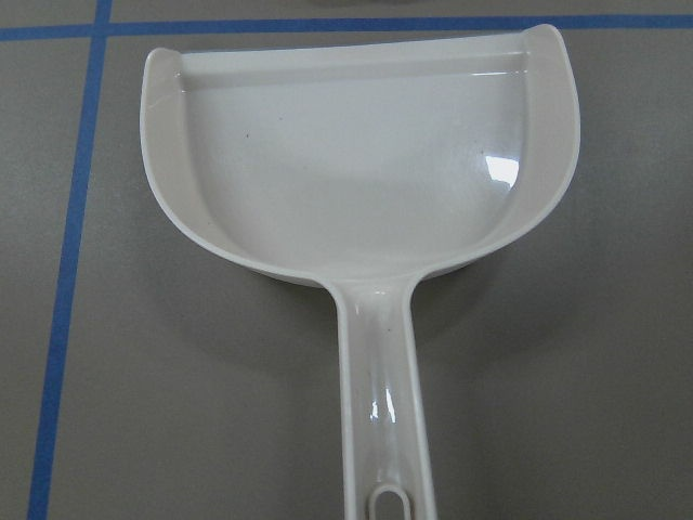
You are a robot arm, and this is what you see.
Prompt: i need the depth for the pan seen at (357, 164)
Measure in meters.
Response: I'd say 0.292 m.

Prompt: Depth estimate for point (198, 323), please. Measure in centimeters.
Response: About 27.4 cm.

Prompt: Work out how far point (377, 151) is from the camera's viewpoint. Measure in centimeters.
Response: I'd estimate 29.4 cm.

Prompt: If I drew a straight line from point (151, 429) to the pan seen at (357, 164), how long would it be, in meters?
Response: Roughly 0.182 m.

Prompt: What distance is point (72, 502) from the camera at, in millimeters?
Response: The camera is 253 mm from point (72, 502).

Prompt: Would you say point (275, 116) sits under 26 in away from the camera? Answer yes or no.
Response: yes

